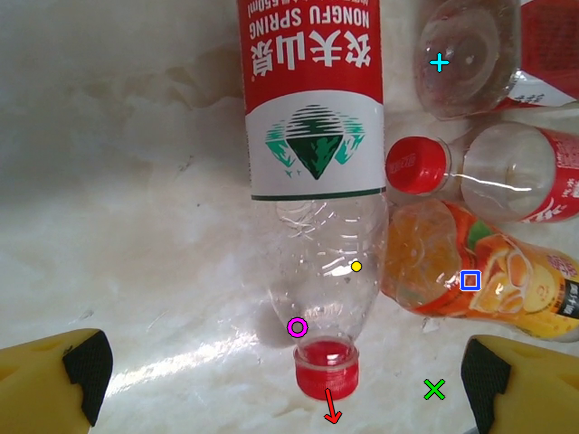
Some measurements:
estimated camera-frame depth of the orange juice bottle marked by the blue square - 17.2 centimeters
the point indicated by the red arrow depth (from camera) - 22.7 centimeters
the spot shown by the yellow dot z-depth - 15.8 centimeters
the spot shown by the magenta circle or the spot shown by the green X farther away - the spot shown by the green X
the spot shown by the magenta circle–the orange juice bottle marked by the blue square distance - 8.7 centimeters
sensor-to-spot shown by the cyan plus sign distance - 20.9 centimeters
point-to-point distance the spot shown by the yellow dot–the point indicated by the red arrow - 12.9 centimeters
